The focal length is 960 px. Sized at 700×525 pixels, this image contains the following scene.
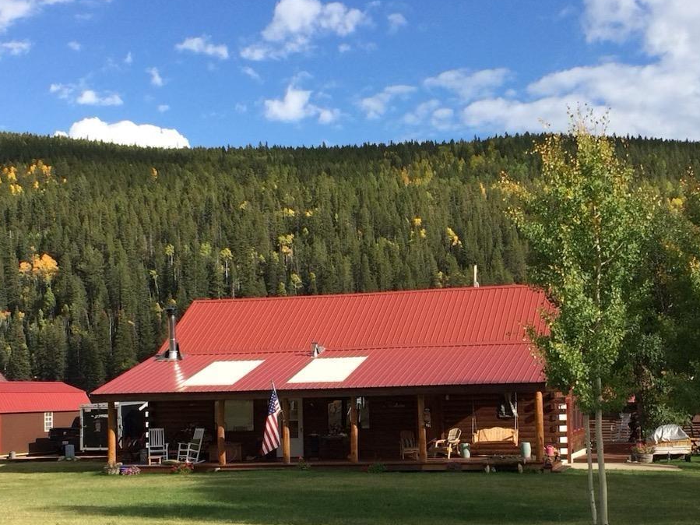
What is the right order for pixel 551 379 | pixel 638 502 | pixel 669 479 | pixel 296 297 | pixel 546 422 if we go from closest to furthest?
pixel 551 379 → pixel 638 502 → pixel 669 479 → pixel 546 422 → pixel 296 297

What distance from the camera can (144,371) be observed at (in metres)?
33.0

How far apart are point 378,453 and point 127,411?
41.1 feet

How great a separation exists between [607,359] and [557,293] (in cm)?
142

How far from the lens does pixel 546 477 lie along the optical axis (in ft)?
81.0

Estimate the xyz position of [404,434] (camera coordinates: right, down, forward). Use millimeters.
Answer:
(1697, 5334, 29875)

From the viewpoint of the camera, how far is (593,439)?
126 ft

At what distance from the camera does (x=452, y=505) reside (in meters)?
19.5

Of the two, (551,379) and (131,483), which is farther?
(131,483)

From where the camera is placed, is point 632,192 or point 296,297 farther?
point 296,297

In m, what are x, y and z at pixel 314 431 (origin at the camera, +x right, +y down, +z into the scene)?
(-1.15, 5.47, 31.24)

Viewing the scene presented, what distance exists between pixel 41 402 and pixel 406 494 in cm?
3316

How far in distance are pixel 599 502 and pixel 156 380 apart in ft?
57.2

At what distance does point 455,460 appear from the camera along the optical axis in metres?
26.9

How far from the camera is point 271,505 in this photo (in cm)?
2003

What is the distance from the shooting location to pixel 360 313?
34802 millimetres

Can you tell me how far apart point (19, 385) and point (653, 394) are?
33.0 meters

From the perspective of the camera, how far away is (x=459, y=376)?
27.6 metres

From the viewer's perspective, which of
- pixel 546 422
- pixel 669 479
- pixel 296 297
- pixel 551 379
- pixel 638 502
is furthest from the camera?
pixel 296 297

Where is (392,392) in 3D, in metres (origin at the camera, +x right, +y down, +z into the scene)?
(1.21, 3.75, 27.64)

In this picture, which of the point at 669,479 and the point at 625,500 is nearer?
the point at 625,500

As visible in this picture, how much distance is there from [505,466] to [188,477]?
8.86 meters

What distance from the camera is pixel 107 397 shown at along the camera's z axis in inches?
1197
